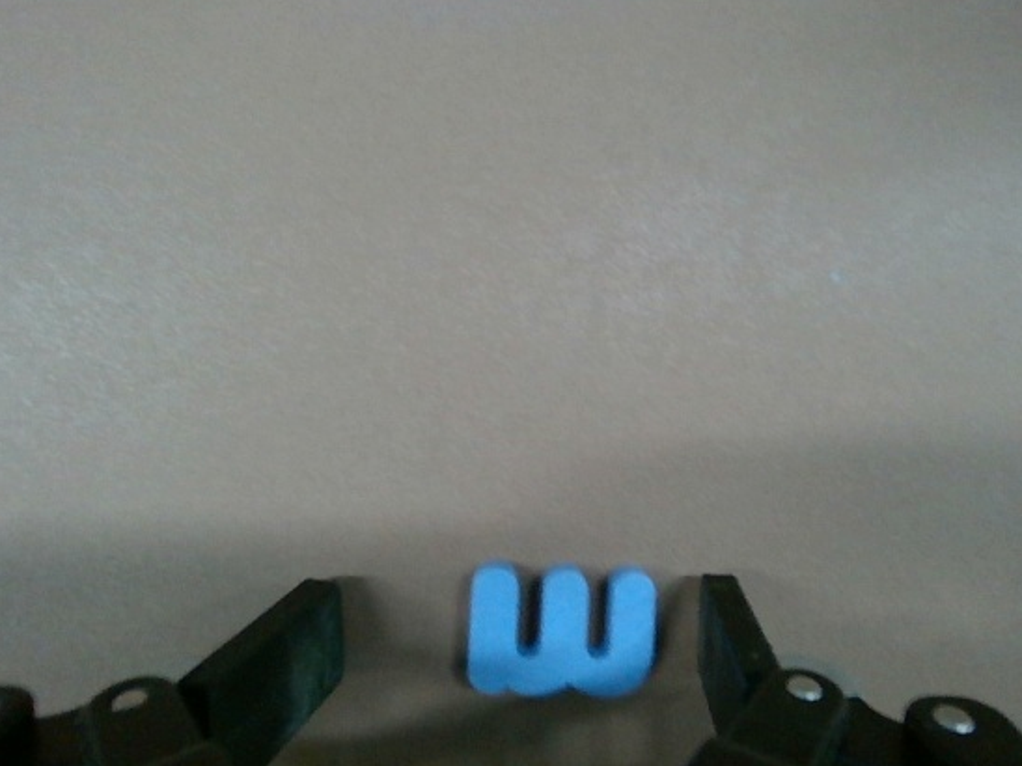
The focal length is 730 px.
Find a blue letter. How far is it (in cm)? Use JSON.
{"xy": [562, 662], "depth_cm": 13.8}
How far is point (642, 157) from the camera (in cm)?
15.9
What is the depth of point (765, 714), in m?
0.102
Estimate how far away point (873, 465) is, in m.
0.159
